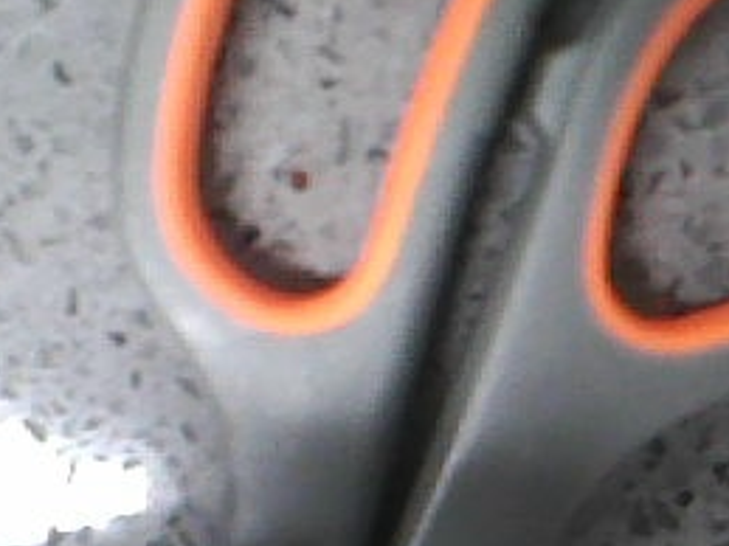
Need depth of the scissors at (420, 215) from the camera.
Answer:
Close to 124 mm.
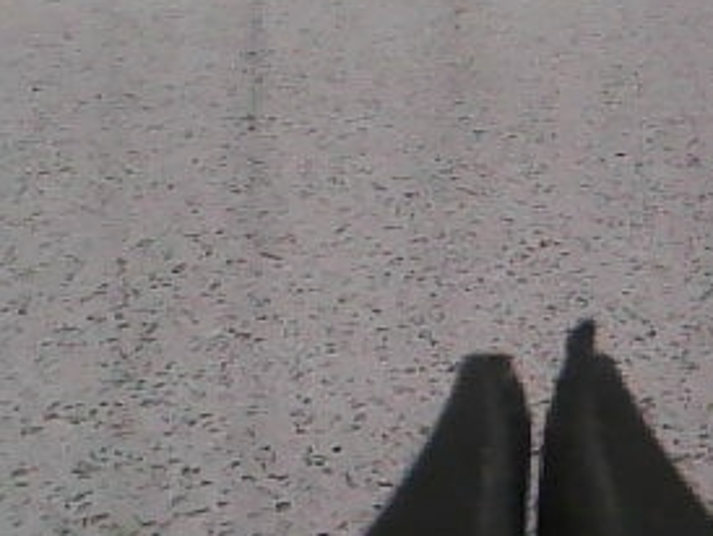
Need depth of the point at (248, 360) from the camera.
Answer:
Close to 310 mm.
